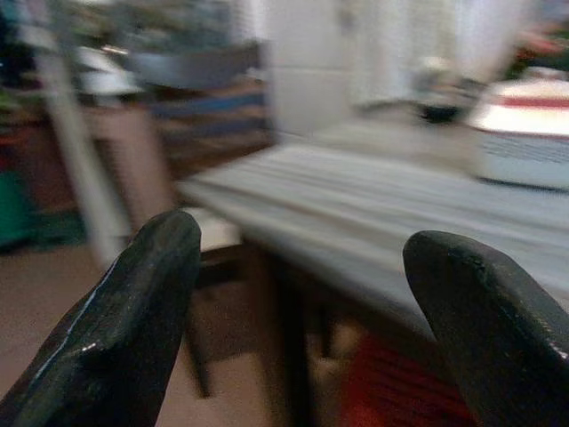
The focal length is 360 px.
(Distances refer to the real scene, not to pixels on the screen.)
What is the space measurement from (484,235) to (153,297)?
23.9 centimetres

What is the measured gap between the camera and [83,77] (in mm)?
938

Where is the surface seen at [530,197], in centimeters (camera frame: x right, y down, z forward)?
(19.4, -1.1, 28.6)

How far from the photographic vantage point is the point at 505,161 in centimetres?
30.3

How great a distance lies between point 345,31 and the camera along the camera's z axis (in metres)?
0.859

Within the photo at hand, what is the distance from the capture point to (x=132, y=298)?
63mm

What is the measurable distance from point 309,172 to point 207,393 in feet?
2.671

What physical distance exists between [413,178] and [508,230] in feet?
0.355

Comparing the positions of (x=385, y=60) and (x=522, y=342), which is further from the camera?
(x=385, y=60)

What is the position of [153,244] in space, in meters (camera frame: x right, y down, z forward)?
(-0.029, 0.007, 0.078)

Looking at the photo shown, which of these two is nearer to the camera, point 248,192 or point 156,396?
point 156,396

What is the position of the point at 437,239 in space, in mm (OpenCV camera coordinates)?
(38, 7, 90)

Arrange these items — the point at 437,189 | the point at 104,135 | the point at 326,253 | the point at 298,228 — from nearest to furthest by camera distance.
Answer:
the point at 326,253 → the point at 298,228 → the point at 437,189 → the point at 104,135

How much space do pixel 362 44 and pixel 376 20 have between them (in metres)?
0.058

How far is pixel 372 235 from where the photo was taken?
0.836ft

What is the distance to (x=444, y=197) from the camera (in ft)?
0.982

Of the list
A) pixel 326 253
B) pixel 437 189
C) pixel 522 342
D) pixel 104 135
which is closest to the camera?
pixel 522 342

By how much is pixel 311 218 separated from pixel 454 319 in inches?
8.15

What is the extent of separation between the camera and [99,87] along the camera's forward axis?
0.944 meters

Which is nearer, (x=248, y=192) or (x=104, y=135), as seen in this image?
(x=248, y=192)

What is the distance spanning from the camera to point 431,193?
1.009ft

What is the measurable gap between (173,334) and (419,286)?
0.207 ft

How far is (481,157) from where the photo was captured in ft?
1.021
